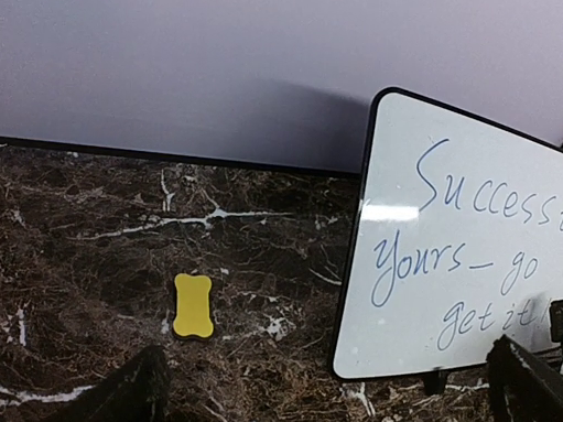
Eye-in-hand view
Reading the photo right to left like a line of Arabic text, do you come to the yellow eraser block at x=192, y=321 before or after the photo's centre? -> after
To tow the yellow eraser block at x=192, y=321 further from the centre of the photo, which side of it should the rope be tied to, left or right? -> left
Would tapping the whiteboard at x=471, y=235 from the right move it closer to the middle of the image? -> yes
